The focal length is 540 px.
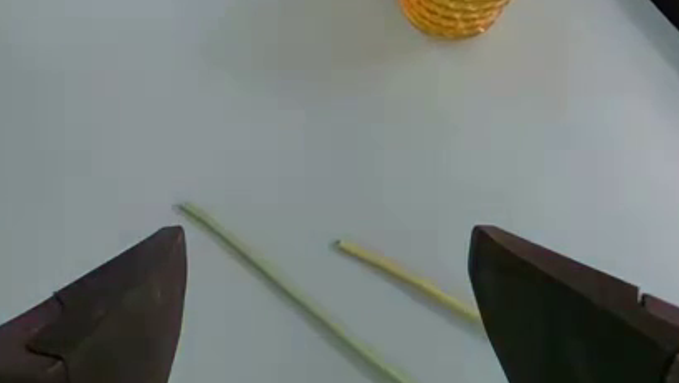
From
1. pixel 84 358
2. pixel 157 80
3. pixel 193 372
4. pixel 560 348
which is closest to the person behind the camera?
pixel 84 358

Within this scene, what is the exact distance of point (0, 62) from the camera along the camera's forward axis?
11.57 inches

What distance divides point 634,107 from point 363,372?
0.674 ft

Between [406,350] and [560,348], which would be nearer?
[560,348]

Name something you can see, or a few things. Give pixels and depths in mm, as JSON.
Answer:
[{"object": "tabletop", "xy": [47, 107], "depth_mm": 287}]

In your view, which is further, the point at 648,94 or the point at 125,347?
the point at 648,94

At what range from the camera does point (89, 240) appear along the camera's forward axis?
0.269m

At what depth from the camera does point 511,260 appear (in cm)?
9.4

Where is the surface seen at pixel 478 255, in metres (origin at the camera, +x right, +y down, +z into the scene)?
(0.026, 0.012, 0.107)

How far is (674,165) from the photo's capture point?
11.89 inches

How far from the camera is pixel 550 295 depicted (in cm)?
8.4

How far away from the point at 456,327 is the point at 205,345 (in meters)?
0.122

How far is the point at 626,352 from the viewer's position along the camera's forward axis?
0.231 feet

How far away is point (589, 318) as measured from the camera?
7.6 centimetres

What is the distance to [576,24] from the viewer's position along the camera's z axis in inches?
12.67

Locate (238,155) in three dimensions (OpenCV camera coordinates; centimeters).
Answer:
(-5.5, -1.9, 28.7)

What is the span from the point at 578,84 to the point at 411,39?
0.313 ft

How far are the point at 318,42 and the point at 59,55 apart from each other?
0.152m
